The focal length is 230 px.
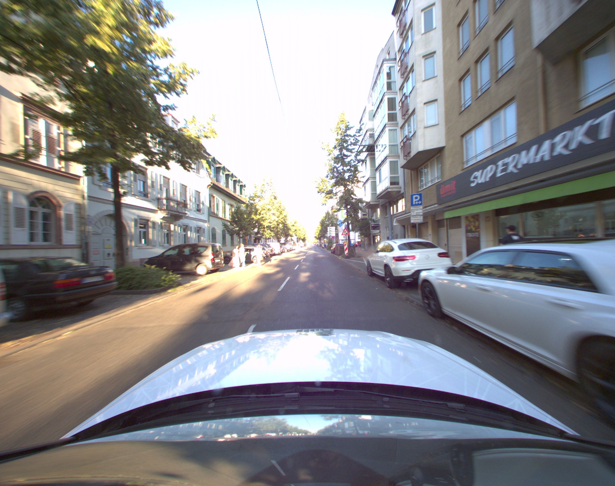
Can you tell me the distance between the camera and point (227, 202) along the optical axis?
33.0 meters

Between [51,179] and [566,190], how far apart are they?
19418mm

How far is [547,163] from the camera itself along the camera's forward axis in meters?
6.07

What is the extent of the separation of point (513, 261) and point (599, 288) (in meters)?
0.97

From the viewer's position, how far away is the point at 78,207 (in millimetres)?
11949

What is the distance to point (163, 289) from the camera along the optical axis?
832 cm

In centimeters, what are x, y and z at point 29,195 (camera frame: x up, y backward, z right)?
(194, -987, -1213)

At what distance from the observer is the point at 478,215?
1048 cm

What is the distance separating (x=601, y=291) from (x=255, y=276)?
36.2 feet

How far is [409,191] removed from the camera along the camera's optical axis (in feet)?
58.5

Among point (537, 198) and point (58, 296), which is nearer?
point (58, 296)

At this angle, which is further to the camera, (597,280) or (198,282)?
(198,282)

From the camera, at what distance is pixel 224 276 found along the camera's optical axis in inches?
482

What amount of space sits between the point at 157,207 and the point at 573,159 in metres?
22.2

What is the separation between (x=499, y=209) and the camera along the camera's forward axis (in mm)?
9436

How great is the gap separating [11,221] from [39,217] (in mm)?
3259

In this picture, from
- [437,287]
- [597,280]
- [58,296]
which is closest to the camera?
[597,280]

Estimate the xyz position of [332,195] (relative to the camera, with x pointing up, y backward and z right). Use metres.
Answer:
(4.51, -22.84, 2.05)

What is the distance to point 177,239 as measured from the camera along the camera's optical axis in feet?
67.5

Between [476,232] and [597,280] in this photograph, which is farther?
[476,232]

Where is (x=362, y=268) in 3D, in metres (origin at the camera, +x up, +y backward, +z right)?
(-1.55, -13.65, 3.01)

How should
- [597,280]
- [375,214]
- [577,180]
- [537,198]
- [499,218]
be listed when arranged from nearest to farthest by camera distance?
[597,280] → [577,180] → [537,198] → [499,218] → [375,214]

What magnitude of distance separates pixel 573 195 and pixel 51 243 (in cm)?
2048
